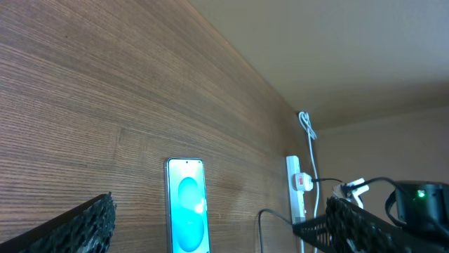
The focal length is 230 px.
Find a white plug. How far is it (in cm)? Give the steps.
Location: (303, 183)
Endpoints: (294, 182), (311, 182)
Size in the image = 311 - 294 = 17 px
Physical size ~ 5.0 cm
Distance from the camera = focal length * physical size / size in the image = 230 * 5.0 / 17 = 67.6 cm
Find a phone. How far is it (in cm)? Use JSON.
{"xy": [186, 203], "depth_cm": 30.0}
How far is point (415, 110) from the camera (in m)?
0.873
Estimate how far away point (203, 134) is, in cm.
37.7
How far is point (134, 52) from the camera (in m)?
0.295
